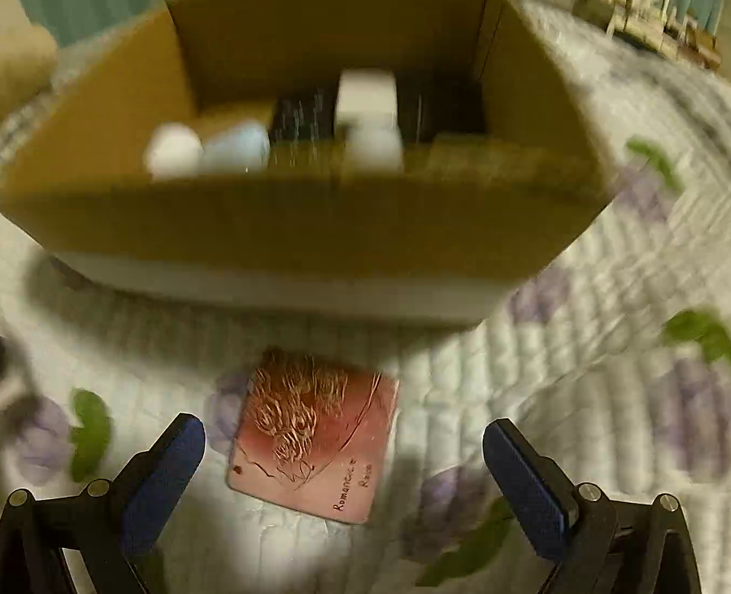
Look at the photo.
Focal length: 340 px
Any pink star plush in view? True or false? false
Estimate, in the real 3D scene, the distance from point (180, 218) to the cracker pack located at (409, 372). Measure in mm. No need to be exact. not in this picture
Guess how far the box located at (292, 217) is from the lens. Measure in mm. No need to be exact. 75mm
